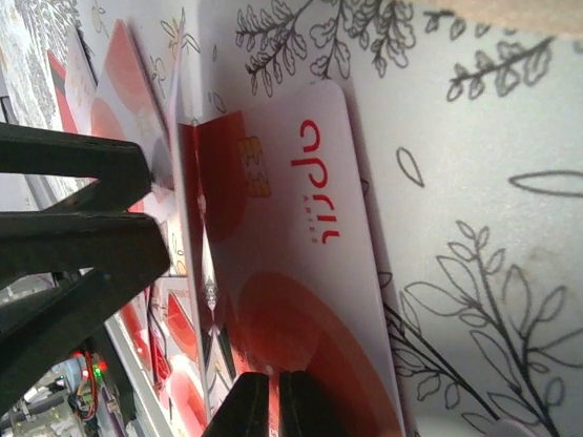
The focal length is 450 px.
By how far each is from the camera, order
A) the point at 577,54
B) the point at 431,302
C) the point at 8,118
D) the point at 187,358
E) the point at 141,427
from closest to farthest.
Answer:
1. the point at 577,54
2. the point at 431,302
3. the point at 187,358
4. the point at 141,427
5. the point at 8,118

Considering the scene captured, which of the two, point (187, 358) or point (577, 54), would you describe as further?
point (187, 358)

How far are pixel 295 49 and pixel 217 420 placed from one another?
58 mm

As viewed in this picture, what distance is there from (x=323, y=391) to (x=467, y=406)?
0.03 metres

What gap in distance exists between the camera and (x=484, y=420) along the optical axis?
0.06 m

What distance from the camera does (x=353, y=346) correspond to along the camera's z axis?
7.7 centimetres

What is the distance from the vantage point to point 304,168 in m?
0.07

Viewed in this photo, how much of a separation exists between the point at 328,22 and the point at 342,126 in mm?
14

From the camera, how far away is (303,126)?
0.236 feet

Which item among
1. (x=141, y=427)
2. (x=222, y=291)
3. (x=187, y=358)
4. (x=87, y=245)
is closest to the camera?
(x=87, y=245)

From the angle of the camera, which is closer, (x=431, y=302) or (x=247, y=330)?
(x=431, y=302)

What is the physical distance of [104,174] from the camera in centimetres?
12.6

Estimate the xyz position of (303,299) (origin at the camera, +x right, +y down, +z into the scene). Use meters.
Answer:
(0.002, 0.015, 0.085)

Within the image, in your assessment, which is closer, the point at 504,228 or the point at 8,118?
the point at 504,228

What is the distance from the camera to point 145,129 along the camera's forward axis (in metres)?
0.13

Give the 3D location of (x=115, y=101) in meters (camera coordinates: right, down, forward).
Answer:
(-0.059, -0.039, 0.148)

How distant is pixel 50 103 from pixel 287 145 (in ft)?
0.79

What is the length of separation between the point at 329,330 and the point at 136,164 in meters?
0.08

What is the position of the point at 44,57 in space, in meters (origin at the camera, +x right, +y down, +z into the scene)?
(-0.131, -0.086, 0.235)

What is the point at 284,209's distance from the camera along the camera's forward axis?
0.270 feet

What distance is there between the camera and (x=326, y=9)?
0.06 metres

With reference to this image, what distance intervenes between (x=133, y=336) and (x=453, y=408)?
20.7 cm

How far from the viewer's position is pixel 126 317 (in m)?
0.24
